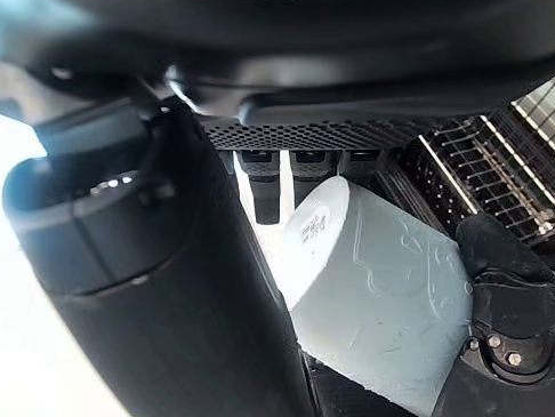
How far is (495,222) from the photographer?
5.42 inches

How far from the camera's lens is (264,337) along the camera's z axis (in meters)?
0.07

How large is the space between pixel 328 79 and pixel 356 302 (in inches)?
3.04

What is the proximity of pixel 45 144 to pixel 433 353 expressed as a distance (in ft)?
0.39

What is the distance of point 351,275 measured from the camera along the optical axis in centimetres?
10.8

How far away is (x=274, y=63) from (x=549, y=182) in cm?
60.4

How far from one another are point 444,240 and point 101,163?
11.9cm

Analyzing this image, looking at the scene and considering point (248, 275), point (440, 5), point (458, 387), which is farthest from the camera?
point (458, 387)

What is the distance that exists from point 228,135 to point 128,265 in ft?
0.16

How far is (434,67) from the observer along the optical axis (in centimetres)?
5.0

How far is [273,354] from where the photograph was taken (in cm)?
7.4

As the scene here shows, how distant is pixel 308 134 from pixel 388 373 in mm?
81

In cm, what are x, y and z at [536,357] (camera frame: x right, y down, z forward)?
(7.8, 4.5, 10.3)

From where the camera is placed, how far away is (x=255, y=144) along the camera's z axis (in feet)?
0.33

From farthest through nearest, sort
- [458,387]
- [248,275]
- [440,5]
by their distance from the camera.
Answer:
[458,387] > [248,275] > [440,5]

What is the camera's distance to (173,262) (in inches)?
2.24

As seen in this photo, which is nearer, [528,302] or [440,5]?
[440,5]

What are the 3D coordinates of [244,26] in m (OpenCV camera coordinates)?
(-0.004, -0.024, 0.044)

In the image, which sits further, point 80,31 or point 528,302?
point 528,302

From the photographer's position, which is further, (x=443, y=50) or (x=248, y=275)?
(x=248, y=275)

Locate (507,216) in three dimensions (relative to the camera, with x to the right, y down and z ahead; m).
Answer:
(0.335, 0.012, 0.496)

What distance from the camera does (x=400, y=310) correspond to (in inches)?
4.40

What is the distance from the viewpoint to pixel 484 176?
536mm
